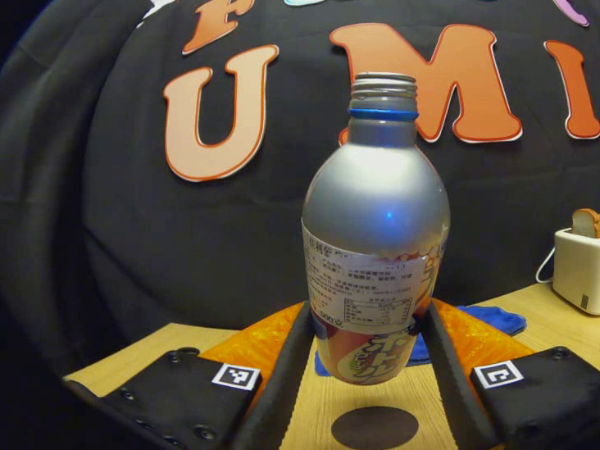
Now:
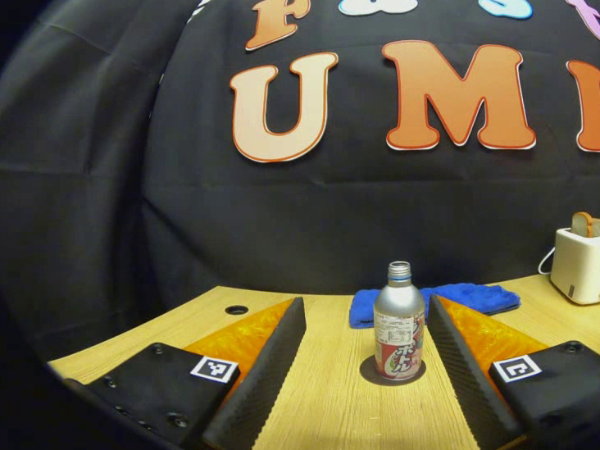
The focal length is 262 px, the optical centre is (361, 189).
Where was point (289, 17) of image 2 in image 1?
[231, 15]
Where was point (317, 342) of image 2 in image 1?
hidden
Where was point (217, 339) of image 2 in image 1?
on the gripper
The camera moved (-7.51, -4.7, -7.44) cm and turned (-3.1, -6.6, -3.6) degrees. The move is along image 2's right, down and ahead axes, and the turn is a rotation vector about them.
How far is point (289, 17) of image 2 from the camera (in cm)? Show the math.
Same point in image 1: (231, 15)
Lens distortion: too large to triangulate
Estimated depth ≈ 58.2 cm
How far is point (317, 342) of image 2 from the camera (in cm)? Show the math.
Same point in image 1: hidden, so can't triangulate
Estimated depth ≈ 34.2 cm
